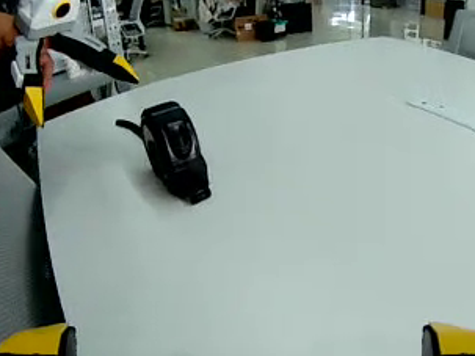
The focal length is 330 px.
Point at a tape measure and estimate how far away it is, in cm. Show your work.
Location: (173, 151)
Edges: (144, 109), (211, 195)
Span in pixels = √((211 − 144)² + (195 − 109)²) = 109 px
Physical span ≈ 11.5 cm
Distance from the camera = focal length × physical span / span in pixels = 330 × 11.5 / 109 = 34.8 cm
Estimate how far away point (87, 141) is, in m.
0.481
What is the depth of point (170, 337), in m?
0.206
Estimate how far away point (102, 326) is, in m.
0.212
